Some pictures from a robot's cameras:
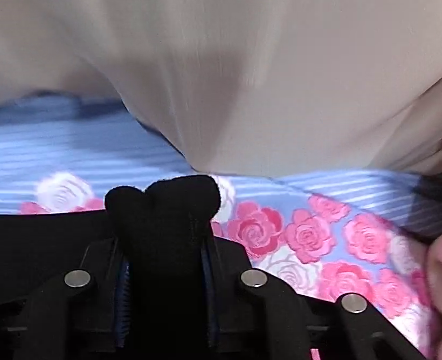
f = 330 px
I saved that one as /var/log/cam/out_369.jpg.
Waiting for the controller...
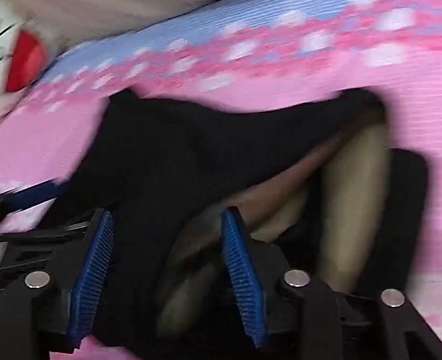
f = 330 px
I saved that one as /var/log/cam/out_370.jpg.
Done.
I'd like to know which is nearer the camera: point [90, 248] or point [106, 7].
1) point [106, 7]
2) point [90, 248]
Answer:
2
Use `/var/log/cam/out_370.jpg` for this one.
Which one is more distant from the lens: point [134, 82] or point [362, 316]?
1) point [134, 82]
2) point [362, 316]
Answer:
1
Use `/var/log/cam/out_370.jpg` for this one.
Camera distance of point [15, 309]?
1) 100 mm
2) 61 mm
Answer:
2
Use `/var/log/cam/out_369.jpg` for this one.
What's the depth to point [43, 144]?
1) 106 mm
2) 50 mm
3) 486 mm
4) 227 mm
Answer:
4
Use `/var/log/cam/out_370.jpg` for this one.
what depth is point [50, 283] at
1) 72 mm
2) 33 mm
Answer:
1
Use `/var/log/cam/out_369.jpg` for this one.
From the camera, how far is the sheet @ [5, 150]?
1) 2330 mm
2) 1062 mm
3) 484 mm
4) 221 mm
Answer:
4
